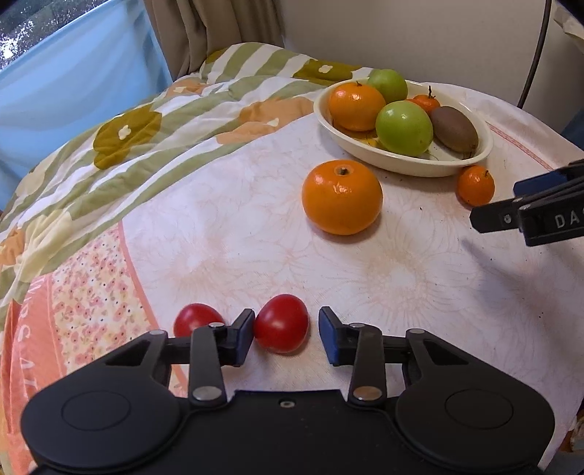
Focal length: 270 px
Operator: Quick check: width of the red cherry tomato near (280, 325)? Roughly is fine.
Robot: About 0.03 metres.
